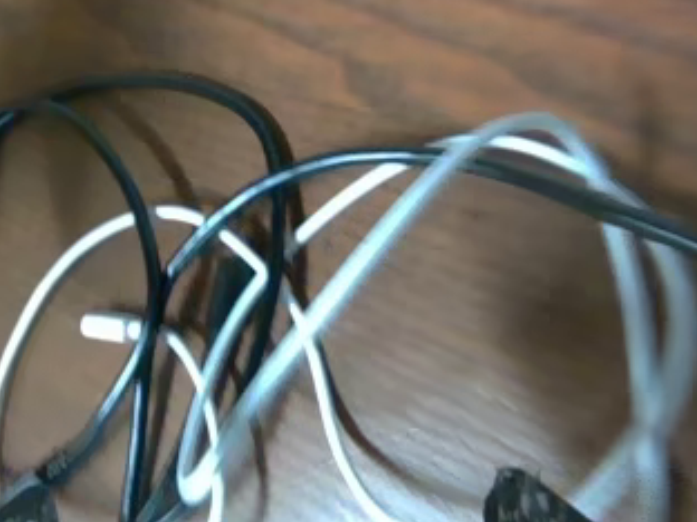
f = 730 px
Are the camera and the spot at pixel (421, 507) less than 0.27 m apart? yes
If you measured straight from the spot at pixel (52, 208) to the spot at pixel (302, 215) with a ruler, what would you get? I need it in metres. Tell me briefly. Best guess: 0.10 m.
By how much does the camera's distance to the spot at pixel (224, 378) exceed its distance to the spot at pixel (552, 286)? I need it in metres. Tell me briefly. By about 0.03 m.
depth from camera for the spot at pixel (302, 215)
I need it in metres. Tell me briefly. About 0.20 m.
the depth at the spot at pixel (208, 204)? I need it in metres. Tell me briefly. Close to 0.21 m.
